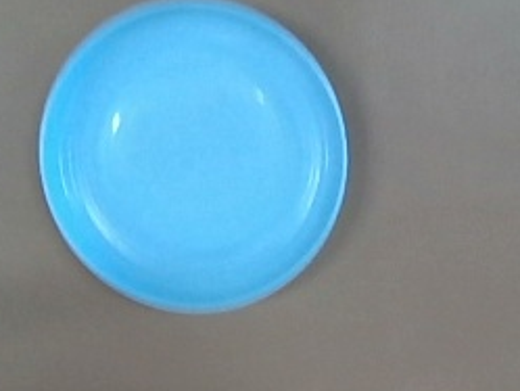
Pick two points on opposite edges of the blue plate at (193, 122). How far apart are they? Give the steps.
Actual size ≈ 19.6 cm
Edges: (40, 153), (345, 153)
Size in the image = 345 - 40 = 305 px
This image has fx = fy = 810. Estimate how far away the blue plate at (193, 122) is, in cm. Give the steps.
Distance from the camera = focal length × actual size / size in the image = 810 × 19.6 / 305 = 52.1 cm
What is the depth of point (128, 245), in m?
0.55
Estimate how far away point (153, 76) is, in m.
0.53
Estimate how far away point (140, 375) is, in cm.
57.6
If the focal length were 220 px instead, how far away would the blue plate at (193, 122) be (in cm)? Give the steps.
Distance from the camera = focal length × actual size / size in the image = 220 × 19.6 / 305 = 14.1 cm
